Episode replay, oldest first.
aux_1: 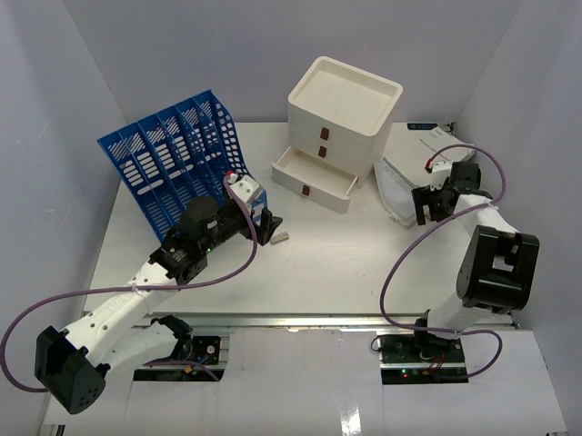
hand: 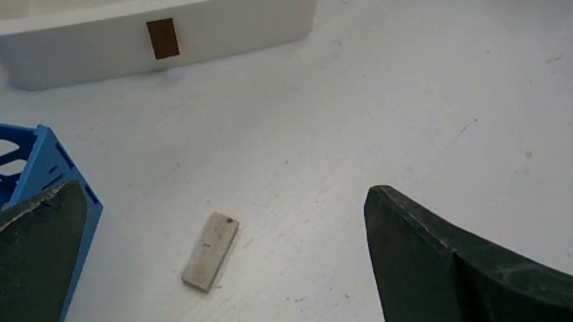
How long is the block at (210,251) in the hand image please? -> The physical length of the block at (210,251) in the hand image comes to roughly 5.5 cm.
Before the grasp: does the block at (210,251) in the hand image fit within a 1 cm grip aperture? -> No
